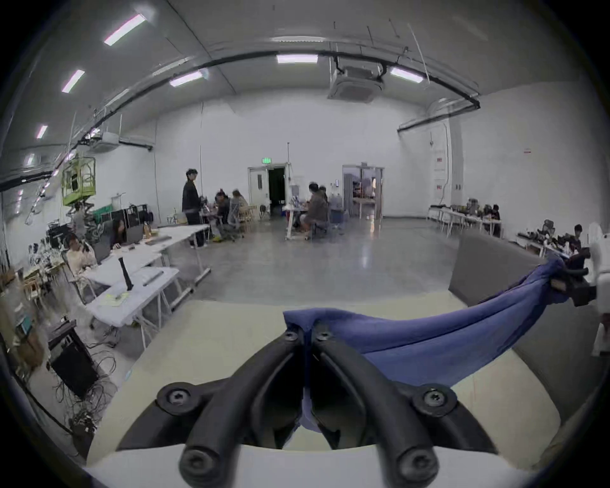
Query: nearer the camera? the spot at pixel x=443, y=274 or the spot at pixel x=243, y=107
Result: the spot at pixel x=443, y=274
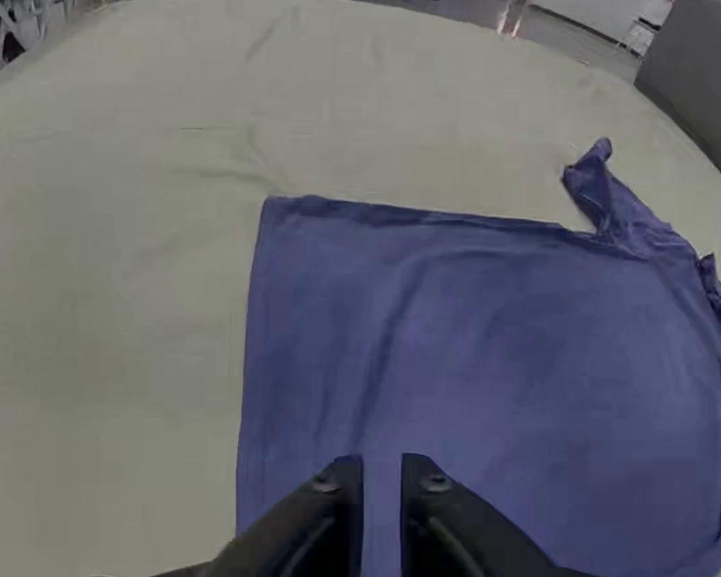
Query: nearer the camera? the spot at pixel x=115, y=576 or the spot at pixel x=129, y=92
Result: the spot at pixel x=115, y=576
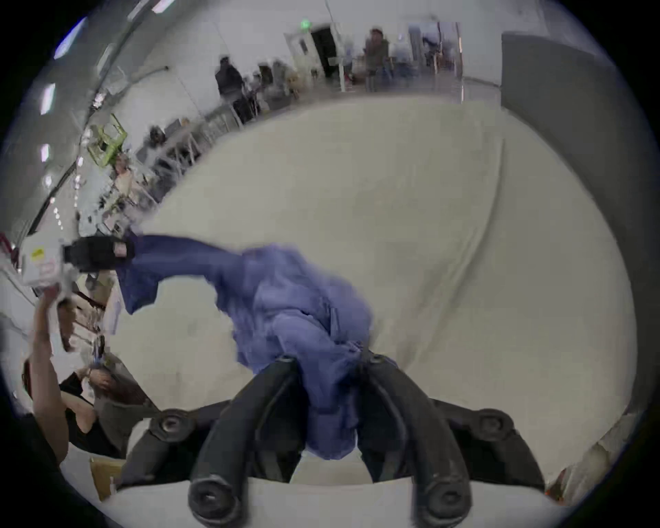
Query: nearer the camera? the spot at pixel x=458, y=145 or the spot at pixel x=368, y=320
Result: the spot at pixel x=368, y=320
